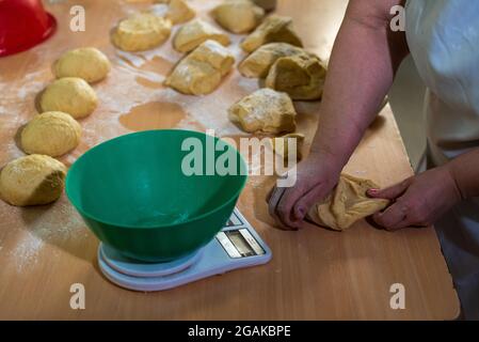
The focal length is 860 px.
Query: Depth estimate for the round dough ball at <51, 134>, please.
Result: 51.9 in
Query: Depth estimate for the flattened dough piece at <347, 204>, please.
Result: 46.9 in
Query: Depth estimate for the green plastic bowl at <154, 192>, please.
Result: 45.5 in
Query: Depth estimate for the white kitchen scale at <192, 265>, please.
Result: 43.0 in
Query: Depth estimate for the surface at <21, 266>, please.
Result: 44.1 in
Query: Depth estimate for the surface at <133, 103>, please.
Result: 57.8 in
